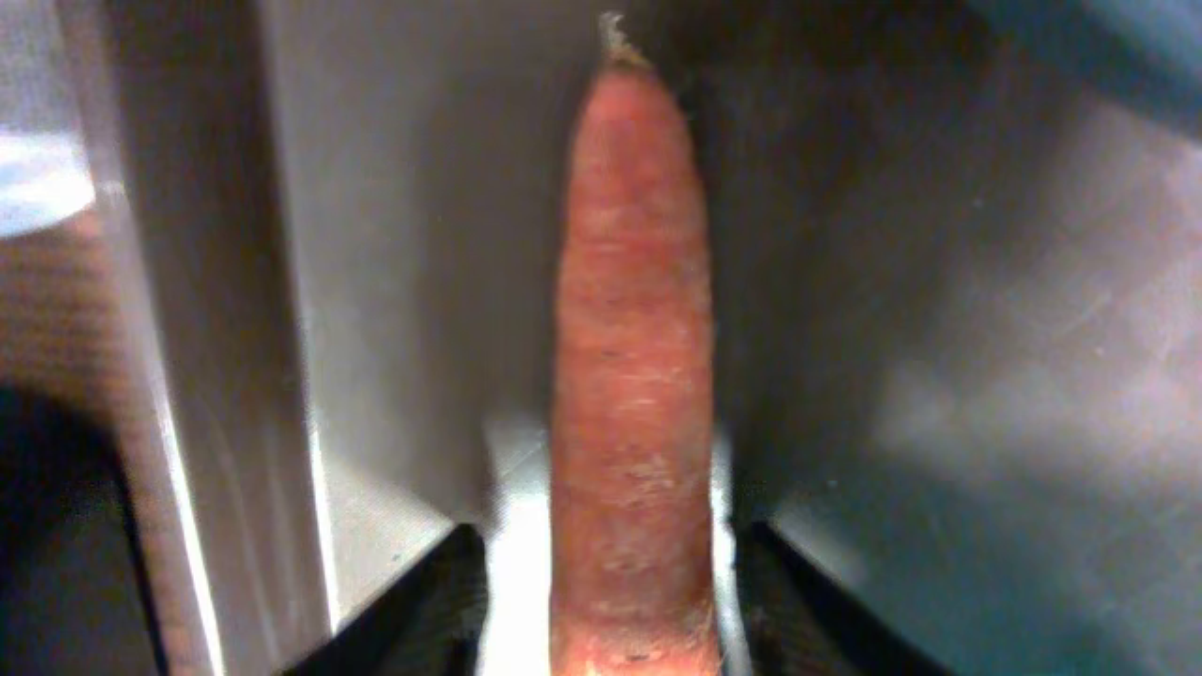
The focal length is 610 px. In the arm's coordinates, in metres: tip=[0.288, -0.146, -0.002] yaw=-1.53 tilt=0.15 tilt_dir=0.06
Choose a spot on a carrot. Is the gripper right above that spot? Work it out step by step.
Carrot: pixel (631, 425)
Going straight down, the gripper lands at: (599, 555)
Offset right in the picture ≈ 0.004 m
Offset up in the picture ≈ 0.029 m
Picture right, in the arm's axes = (cos(yaw), sin(yaw)) = (cos(-1.53), sin(-1.53)) = (0.041, -0.999)
Picture up, in the arm's axes = (-sin(yaw), cos(yaw)) = (0.999, 0.041)
Move = offset right · picture right + offset up · picture up = 0.004 · (0.041, -0.999) + 0.029 · (0.999, 0.041) = (0.029, -0.003) m
Target = tip + move = (0.288, -0.146) + (0.029, -0.003) = (0.317, -0.149) m
Length of the move = √(0.029² + (-0.003)²) = 0.029 m
Lined up (within 0.02 m)? 0.029 ≥ 0.02, so no
